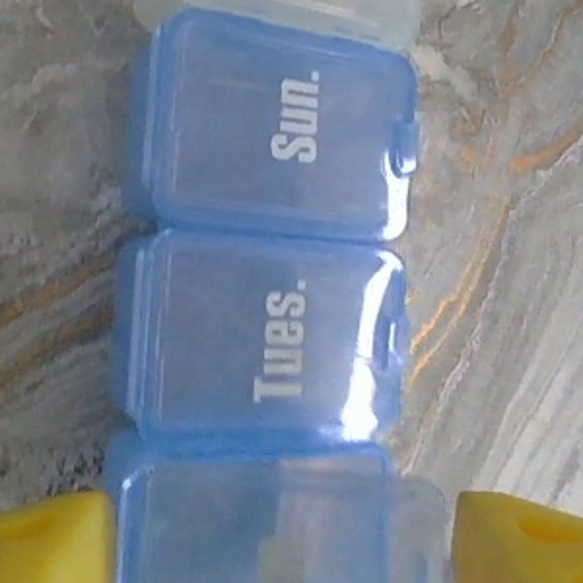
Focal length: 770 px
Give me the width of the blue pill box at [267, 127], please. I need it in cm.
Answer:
The width of the blue pill box at [267, 127] is 2.8 cm.
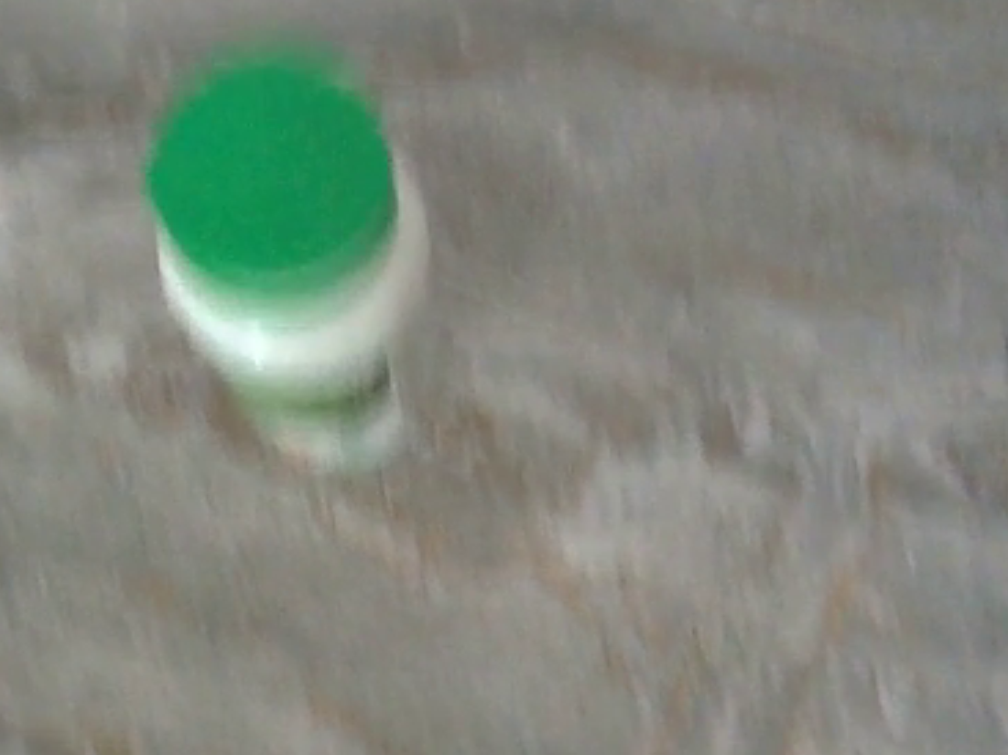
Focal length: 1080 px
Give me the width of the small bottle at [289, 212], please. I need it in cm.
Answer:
The width of the small bottle at [289, 212] is 4.7 cm.
